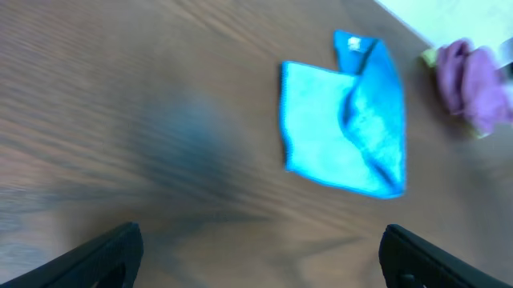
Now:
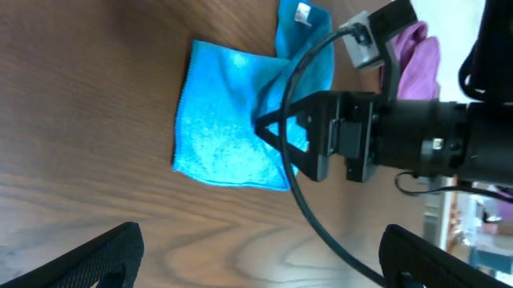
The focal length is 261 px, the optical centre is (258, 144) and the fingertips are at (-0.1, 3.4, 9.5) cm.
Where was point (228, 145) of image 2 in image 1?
[329, 147]
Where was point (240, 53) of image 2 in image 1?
[319, 69]
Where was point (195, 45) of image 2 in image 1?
[285, 63]
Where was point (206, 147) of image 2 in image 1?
[311, 149]
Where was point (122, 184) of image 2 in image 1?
[247, 182]
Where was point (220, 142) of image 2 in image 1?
[322, 144]
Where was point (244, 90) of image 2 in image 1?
[329, 99]
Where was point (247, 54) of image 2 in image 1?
[324, 70]
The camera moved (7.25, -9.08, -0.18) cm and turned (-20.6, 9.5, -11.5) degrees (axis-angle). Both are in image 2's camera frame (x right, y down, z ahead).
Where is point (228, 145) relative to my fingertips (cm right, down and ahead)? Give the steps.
Same point in image 1: (329, 147)
Lens distortion: small
With the camera's turn undone = (329, 147) rotated by (20.6, -9.5, 11.5) degrees = (294, 62)
Shift in y = 62 - 145 = -83 px
Pixels from centre = 62 - 144 = -82 px
Depth = (focal length * move down - pixels from centre * move ahead) / shift = (261 * (-9.08) - (-82) * (-0.18)) / (-83) = (-2369.88 - 14.76) / (-83) = -2384.64 / (-83) = 28.7 cm
Right of the camera = (x - centre x) * depth / focal length = (228 - 258) * 28.7 / 261 = -3.3 cm
Down from the camera = (y - centre y) * depth / focal length = (145 - 144) * 28.7 / 261 = 0.1 cm
Offset = (right, down, depth) - fingertips = (-3.3, 0.1, 28.7) - (-0.1, 3.4, 9.5) = (-3.2, -3.3, 19.2) cm
Between the fingers? no
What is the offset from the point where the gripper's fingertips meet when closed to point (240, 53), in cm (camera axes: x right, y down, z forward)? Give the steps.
Same point in image 1: (319, 69)
Lens distortion: small
With the camera's turn undone = (319, 69) rotated by (20.6, -9.5, 11.5) degrees = (307, -32)
Shift in y = -32 - 53 = -85 px
Pixels from centre = -32 - 144 = -176 px
Depth = (focal length * move down - pixels from centre * move ahead) / shift = (261 * (-9.08) - (-176) * (-0.18)) / (-85) = (-2369.88 - 31.68) / (-85) = -2401.56 / (-85) = 28.3 cm
Right of the camera = (x - centre x) * depth / focal length = (240 - 258) * 28.3 / 261 = -2.0 cm
Down from the camera = (y - centre y) * depth / focal length = (53 - 144) * 28.3 / 261 = -9.9 cm
Offset = (right, down, depth) - fingertips = (-2.0, -9.9, 28.3) - (-0.1, 3.4, 9.5) = (-1.9, -13.3, 18.8) cm
Between the fingers? no
